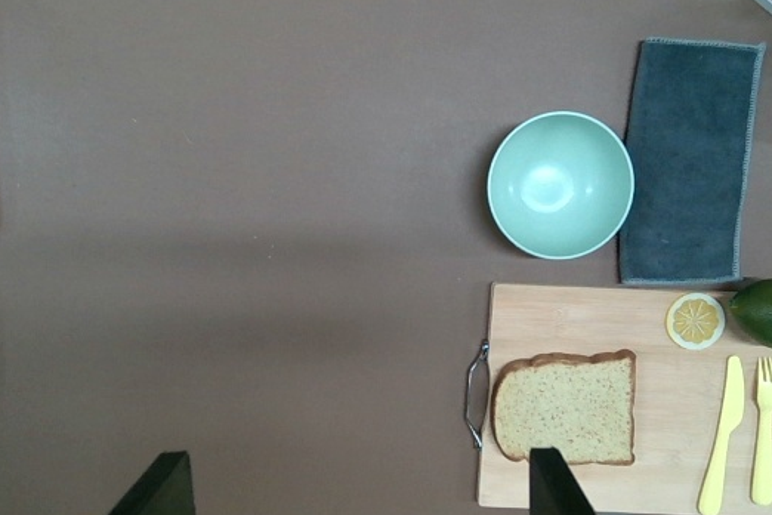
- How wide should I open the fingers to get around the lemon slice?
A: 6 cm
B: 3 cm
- A: 6 cm
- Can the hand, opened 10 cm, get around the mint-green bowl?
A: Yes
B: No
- B: No
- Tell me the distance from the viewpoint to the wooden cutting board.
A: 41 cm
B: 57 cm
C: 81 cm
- B: 57 cm
